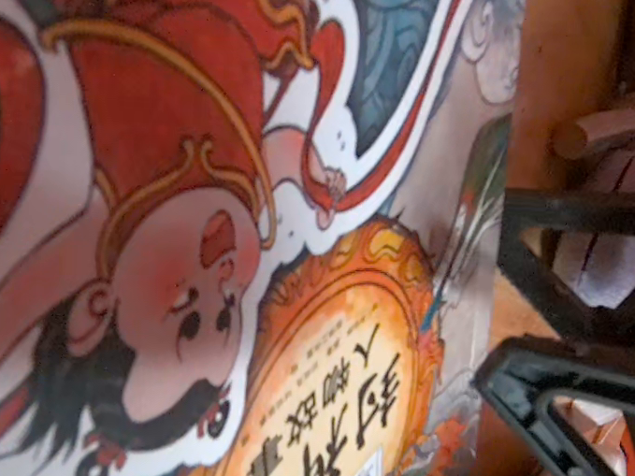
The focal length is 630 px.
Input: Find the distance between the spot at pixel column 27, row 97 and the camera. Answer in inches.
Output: Measured from the camera, the spot at pixel column 27, row 97 is 2.8 inches away.
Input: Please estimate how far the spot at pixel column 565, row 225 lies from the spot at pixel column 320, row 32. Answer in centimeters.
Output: From the spot at pixel column 565, row 225 to the spot at pixel column 320, row 32 it is 11.4 centimeters.
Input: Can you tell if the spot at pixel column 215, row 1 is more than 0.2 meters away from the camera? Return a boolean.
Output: False
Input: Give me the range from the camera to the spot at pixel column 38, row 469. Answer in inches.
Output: The spot at pixel column 38, row 469 has a depth from the camera of 3.2 inches.
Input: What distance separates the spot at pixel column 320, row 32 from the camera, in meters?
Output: The distance from the camera to the spot at pixel column 320, row 32 is 0.111 meters.
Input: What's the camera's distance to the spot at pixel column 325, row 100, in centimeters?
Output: The spot at pixel column 325, row 100 has a depth from the camera of 11.6 centimeters.
